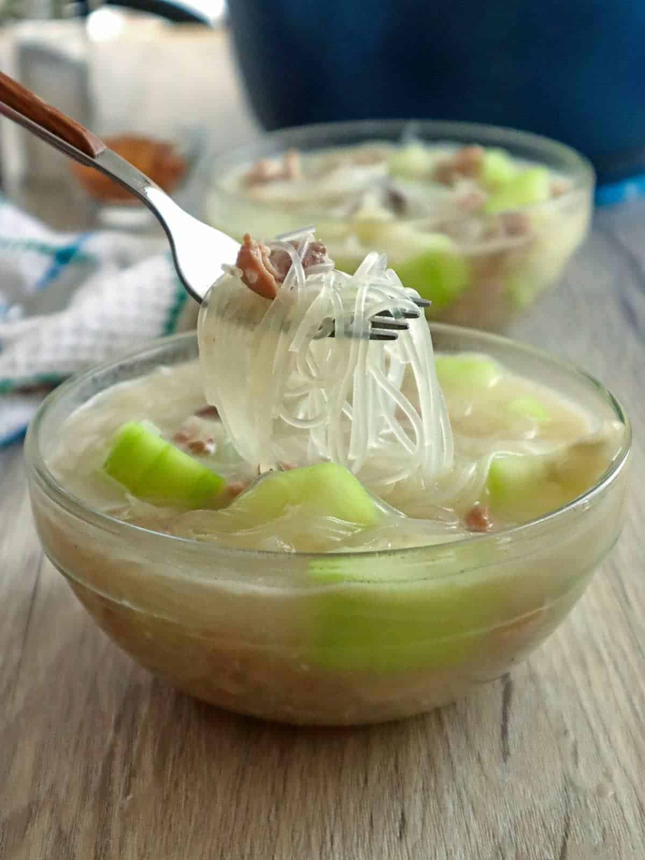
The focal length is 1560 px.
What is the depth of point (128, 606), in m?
0.353
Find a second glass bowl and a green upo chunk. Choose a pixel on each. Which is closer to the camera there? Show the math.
Second glass bowl: at (460, 251), depth ≈ 54.5 cm
Green upo chunk: at (403, 614), depth ≈ 33.5 cm
Depths: 33.5 < 54.5
Closer to the camera: green upo chunk
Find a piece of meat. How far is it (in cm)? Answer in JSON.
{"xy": [273, 264], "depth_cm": 39.0}
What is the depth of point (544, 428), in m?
0.415
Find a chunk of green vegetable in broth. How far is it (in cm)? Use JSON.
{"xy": [309, 494], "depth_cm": 35.9}
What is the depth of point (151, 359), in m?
0.447
